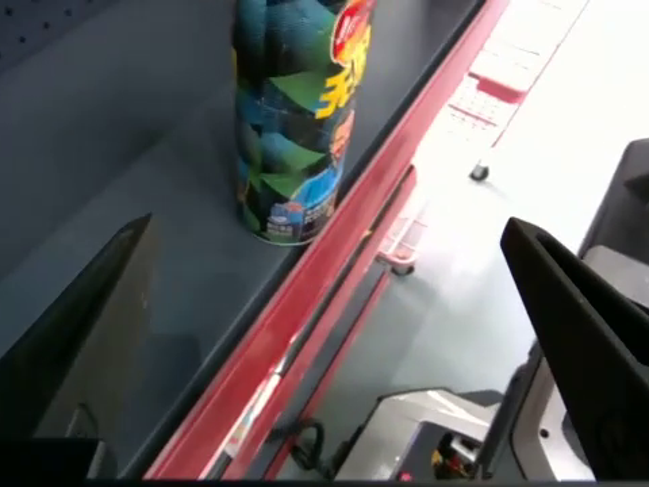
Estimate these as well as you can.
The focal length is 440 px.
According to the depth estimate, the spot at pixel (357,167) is 13.5 inches from the camera.
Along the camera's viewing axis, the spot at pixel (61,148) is 12.6 inches out.
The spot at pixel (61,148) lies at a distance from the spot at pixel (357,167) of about 8.7 inches.
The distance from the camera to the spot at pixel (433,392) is 40.2 inches.
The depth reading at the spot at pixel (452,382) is 50.3 inches.
